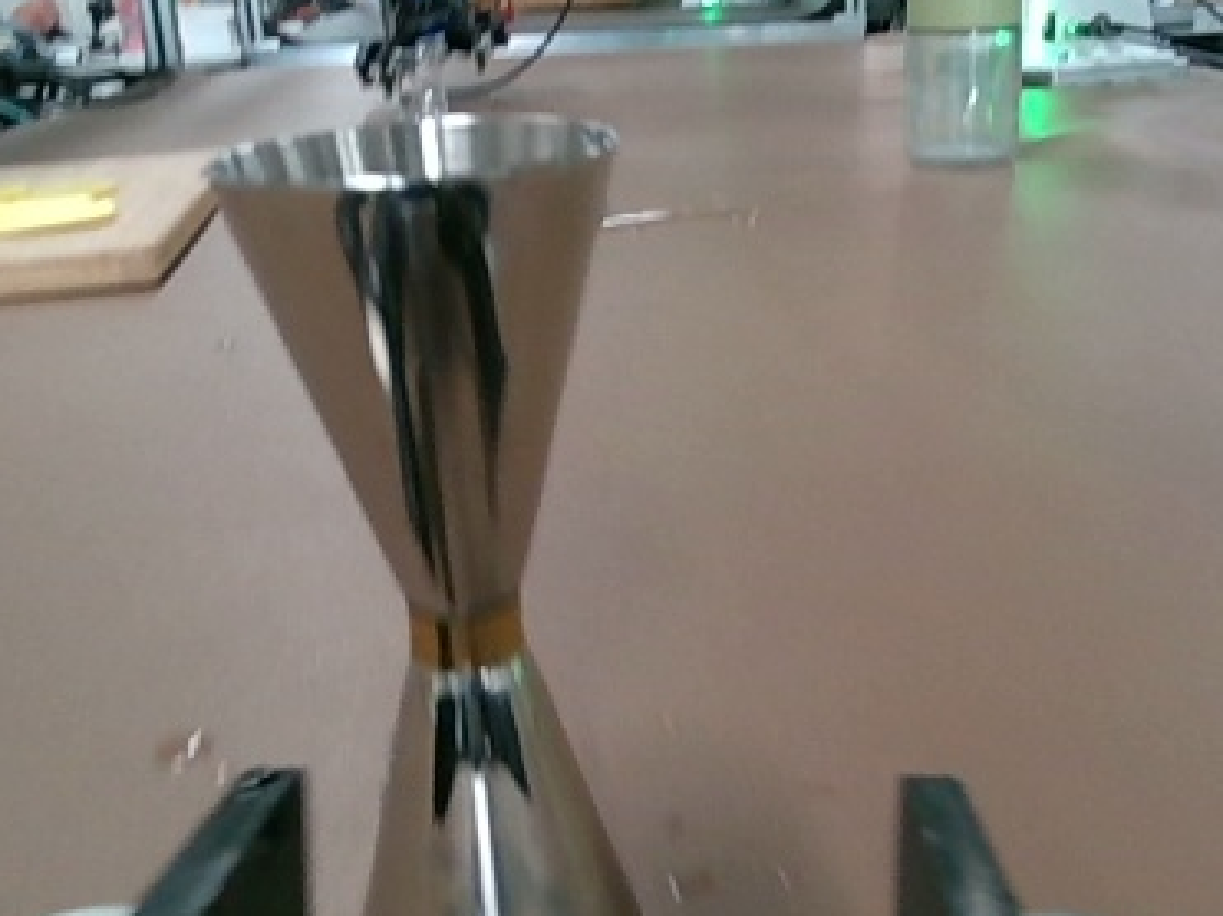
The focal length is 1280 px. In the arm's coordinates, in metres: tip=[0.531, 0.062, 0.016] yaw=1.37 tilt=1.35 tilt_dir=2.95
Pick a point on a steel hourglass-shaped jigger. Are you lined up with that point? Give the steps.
Steel hourglass-shaped jigger: pixel (443, 525)
Spot straight below the gripper: (603, 820)
Offset right in the image: about -0.014 m
Offset up in the image: about -0.006 m, after correcting for the viewing angle (in raw pixels, the point is above the landing spot)
Image right, in the arm's axes = (cos(yaw), sin(yaw)) = (cos(1.37), sin(1.37)) = (0.199, 0.980)
Image up, in the arm's axes = (-sin(yaw), cos(yaw)) = (-0.980, 0.199)
Move = offset right * image right + offset up * image up = -0.014 * (0.199, 0.980) + (-0.006) * (-0.980, 0.199) = (0.003, -0.015) m
Target = tip + move = (0.531, 0.062) + (0.003, -0.015) = (0.534, 0.047) m
Length of the move = sqrt(0.003^2 + (-0.015)^2) = 0.015 m
Lined up (within 0.02 m)? 0.015 < 0.02, so yes
